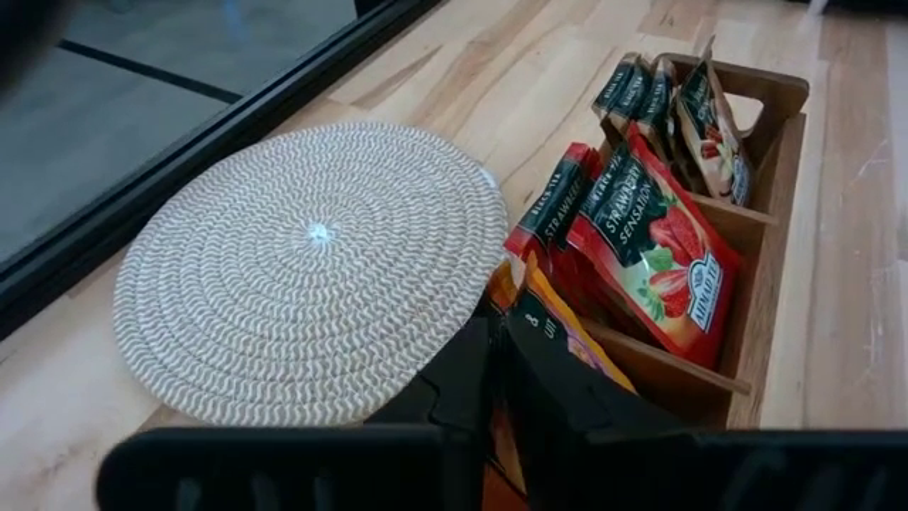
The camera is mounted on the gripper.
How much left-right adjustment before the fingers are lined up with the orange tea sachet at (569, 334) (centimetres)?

right 2.2

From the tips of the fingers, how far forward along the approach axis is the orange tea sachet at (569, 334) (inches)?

0.8

